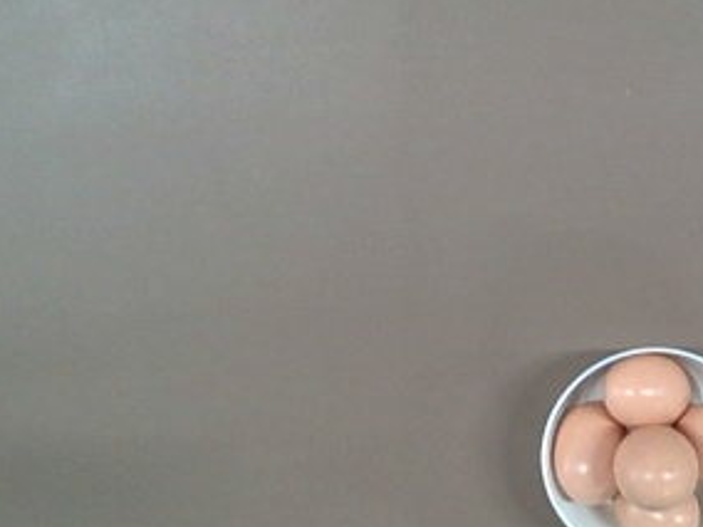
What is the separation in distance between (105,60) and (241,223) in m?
0.12

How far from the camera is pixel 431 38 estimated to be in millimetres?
519

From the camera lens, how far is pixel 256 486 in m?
0.57

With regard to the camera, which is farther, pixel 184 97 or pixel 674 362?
pixel 184 97

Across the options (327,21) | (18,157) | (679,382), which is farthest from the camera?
(18,157)

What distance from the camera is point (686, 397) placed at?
1.598ft

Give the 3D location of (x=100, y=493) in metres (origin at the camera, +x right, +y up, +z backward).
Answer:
(-0.144, -0.135, -0.591)

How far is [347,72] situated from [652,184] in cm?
17.8

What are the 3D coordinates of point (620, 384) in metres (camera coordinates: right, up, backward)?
(0.139, -0.063, -0.483)

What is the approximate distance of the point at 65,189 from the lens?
568mm

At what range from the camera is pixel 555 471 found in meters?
0.50

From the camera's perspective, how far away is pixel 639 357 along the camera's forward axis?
488 mm

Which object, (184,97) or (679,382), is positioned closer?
(679,382)

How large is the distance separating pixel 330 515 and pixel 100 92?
272mm

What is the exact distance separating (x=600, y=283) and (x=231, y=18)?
0.25 meters

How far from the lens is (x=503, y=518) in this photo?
0.55 meters

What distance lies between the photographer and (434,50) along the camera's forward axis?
1.706 feet

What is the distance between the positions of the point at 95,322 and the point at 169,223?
0.239 ft

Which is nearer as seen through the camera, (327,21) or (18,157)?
(327,21)

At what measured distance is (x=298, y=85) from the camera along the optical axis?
53.6 cm

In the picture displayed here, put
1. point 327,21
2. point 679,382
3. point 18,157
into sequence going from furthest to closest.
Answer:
point 18,157
point 327,21
point 679,382

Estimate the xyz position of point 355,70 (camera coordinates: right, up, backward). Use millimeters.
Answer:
(3, 105, -529)

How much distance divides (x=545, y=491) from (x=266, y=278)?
201 mm
